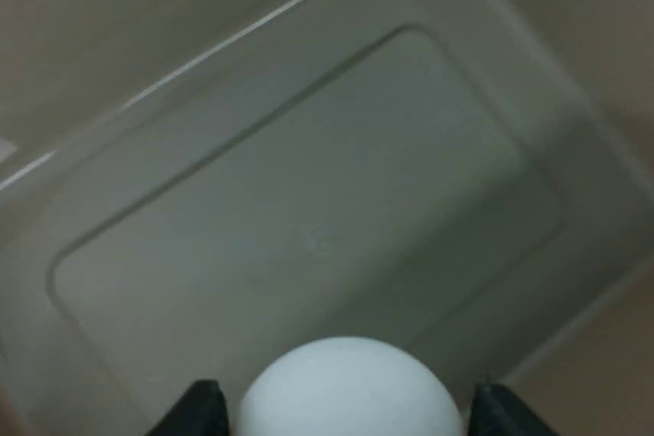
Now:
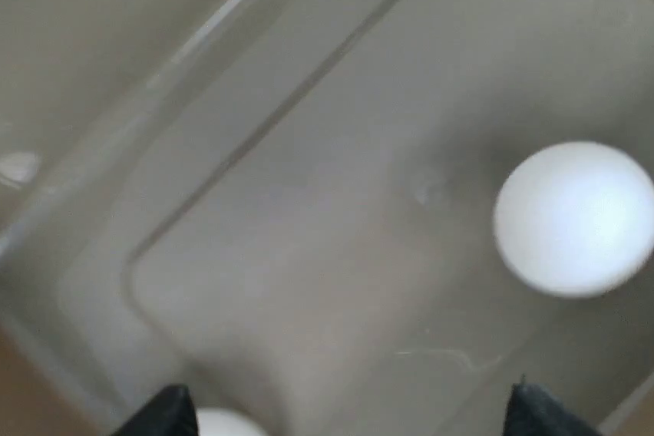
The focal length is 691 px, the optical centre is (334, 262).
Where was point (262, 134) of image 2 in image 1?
[187, 171]
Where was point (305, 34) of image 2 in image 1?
[235, 98]
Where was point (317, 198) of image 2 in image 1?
[223, 230]
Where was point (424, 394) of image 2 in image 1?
hidden
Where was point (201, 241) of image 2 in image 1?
[119, 249]
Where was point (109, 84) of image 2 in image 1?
[64, 106]
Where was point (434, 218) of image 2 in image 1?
[313, 262]
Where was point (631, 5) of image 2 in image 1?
[486, 127]
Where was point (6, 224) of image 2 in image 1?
out of view
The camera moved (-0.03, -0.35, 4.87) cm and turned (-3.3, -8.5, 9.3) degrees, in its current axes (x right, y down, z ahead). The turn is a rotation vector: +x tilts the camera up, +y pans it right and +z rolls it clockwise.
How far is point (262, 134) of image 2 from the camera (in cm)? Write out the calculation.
Same point in image 1: (187, 171)
Lens distortion: small
With the camera's turn undone = (187, 171) rotated by (3.3, 8.5, -9.3) degrees = (275, 149)
Shift in y = 149 − 134 = 15 px
Pixels from centre = 149 − 262 = -113 px
Depth = (focal length × move down − pixels from centre × move ahead) ÷ shift = (691 × (-0.35) − (-113) × 4.87) ÷ 15 = (-241.85 − (-550.31)) ÷ 15 = 308.46 ÷ 15 = 20.6 cm
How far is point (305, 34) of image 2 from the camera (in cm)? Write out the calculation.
Same point in image 1: (235, 98)
Lens distortion: small
With the camera's turn undone = (235, 98) rotated by (3.3, 8.5, -9.3) degrees = (309, 68)
Shift in y = 68 − 34 = 34 px
Pixels from centre = 68 − 262 = -194 px
Depth = (focal length × move down − pixels from centre × move ahead) ÷ shift = (691 × (-0.35) − (-194) × 4.87) ÷ 34 = (-241.85 − (-944.78)) ÷ 34 = 702.93 ÷ 34 = 20.7 cm
